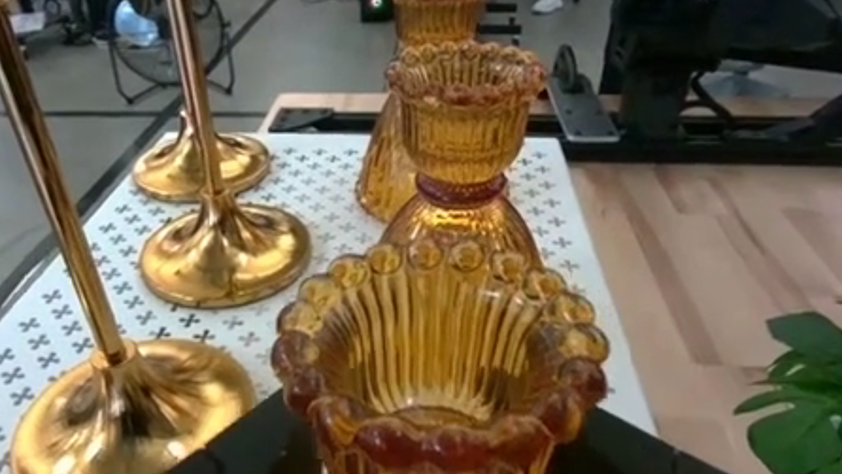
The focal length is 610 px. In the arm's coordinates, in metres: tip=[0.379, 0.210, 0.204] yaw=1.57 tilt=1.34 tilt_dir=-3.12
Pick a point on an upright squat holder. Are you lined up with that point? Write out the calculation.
Upright squat holder: pixel (438, 389)
Going straight down, the gripper lands at: (420, 398)
Error right in the picture ≈ 0.003 m
Error up in the picture ≈ -0.004 m
Picture right, in the arm's axes = (cos(yaw), sin(yaw)) = (cos(1.57), sin(1.57)) = (0.001, 1.000)
Picture up, in the arm's axes = (-sin(yaw), cos(yaw)) = (-1.000, 0.001)
Move = error right × picture right + error up × picture up = 0.003 × (0.001, 1.000) + (-0.004) × (-1.000, 0.001) = (0.004, 0.003) m
New position = tip + move = (0.379, 0.210) + (0.004, 0.003) = (0.383, 0.213) m
Distance to move = √(0.004² + 0.003²) = 0.005 m
Lined up (within 0.02 m)? 0.005 < 0.02, so yes
